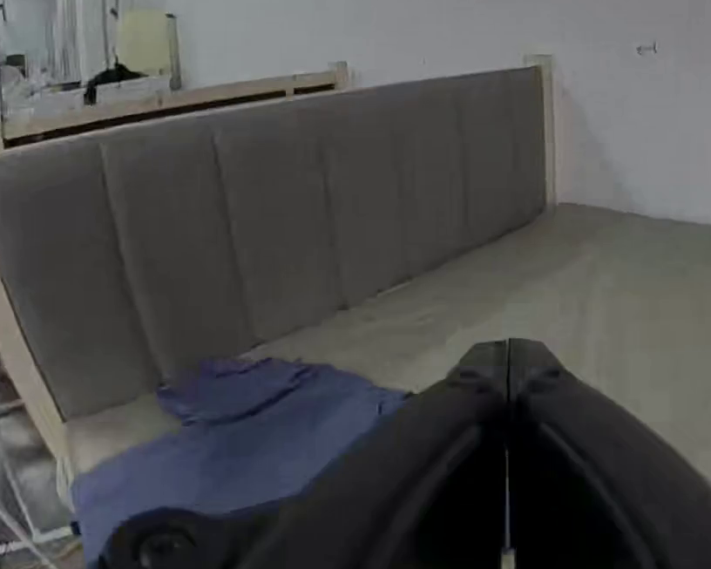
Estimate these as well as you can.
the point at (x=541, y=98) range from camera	1061 mm.
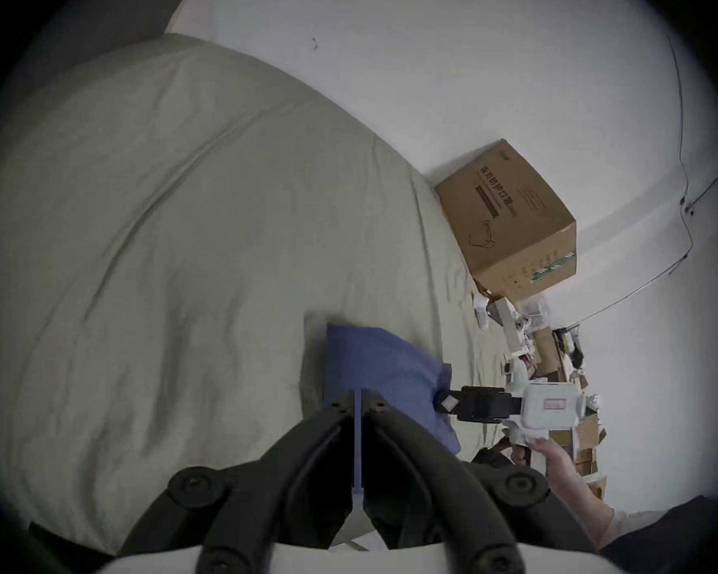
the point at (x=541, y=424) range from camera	210 mm.
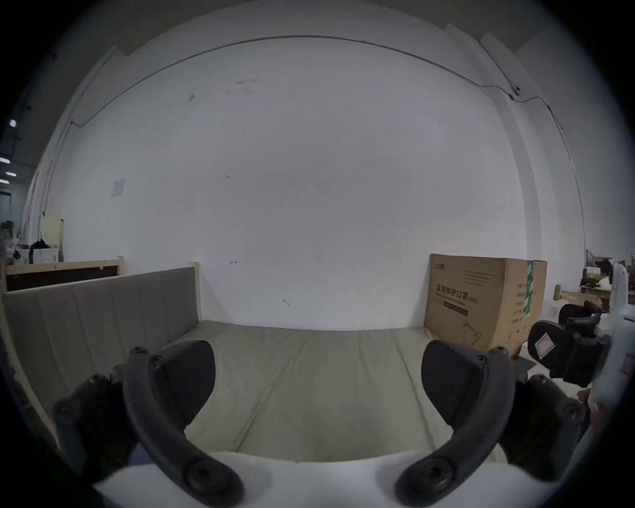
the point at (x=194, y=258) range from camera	1076 mm.
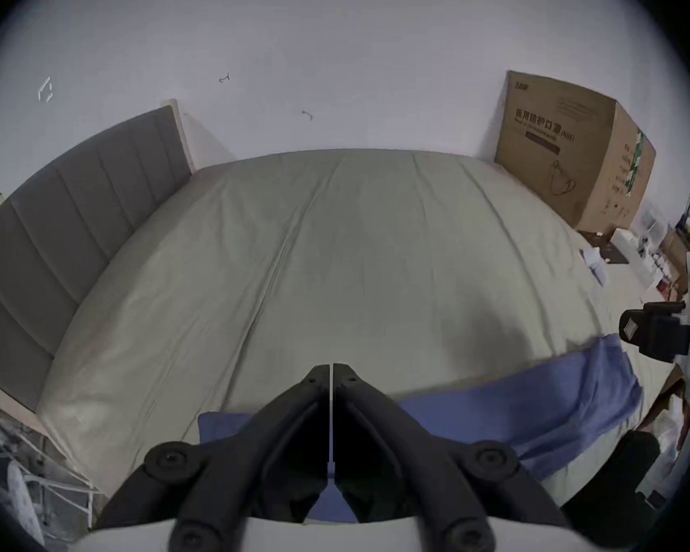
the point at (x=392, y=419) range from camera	66 mm.
